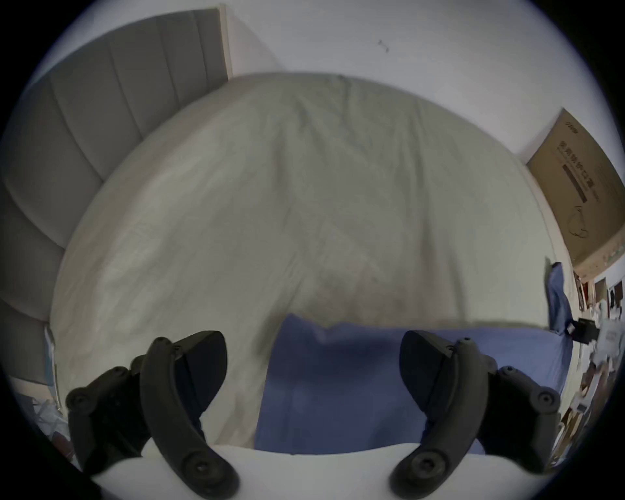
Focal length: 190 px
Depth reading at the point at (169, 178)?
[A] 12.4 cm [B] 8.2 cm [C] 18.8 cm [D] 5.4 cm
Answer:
[C] 18.8 cm
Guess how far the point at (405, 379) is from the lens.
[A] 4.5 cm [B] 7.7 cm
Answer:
[B] 7.7 cm
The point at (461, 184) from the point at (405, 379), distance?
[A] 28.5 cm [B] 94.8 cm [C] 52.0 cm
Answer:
[A] 28.5 cm
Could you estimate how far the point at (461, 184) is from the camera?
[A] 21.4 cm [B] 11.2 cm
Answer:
[A] 21.4 cm
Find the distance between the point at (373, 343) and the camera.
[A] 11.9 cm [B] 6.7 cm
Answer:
[A] 11.9 cm
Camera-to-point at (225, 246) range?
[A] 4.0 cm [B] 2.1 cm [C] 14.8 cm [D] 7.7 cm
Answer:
[C] 14.8 cm
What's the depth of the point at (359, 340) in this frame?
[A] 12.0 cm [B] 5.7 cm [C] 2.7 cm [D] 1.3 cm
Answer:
[A] 12.0 cm
